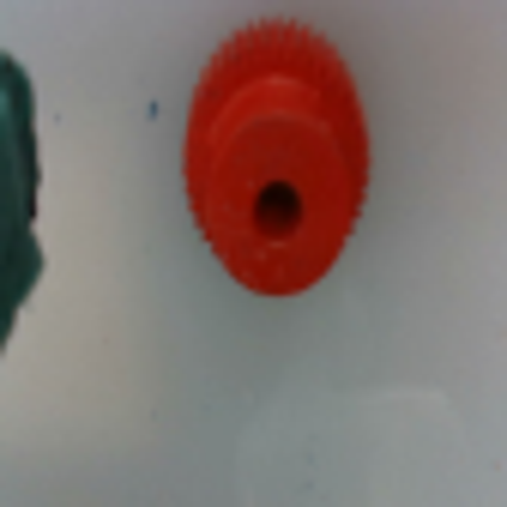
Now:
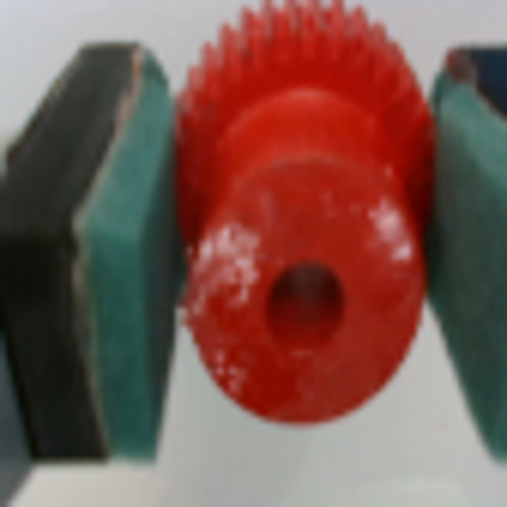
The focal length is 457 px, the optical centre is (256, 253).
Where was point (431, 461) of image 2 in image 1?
out of view
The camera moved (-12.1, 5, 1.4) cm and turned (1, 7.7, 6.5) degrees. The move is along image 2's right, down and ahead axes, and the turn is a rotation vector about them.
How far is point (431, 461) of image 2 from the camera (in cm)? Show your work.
In image 1: out of view, so can't triangulate
Depth by eye ≈ 31.1 cm
